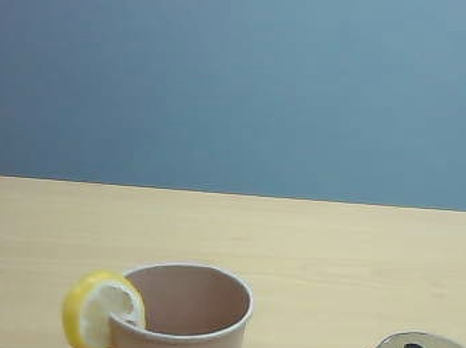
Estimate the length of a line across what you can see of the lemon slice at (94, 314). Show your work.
True size ≈ 3.9 cm
Endpoints: (66, 337), (133, 285)
Size in the image = sqrt((133 - 66)^2 + (337 - 285)^2) = 85 px
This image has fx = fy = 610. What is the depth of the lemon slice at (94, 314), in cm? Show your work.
Depth = focal length * true size / size in the image = 610 * 3.9 / 85 = 28.0 cm
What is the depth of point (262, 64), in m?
1.68
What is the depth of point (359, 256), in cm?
60.5
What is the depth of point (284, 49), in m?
1.67
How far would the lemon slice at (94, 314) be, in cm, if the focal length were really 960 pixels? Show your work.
Depth = focal length * true size / size in the image = 960 * 3.9 / 85 = 44.0 cm
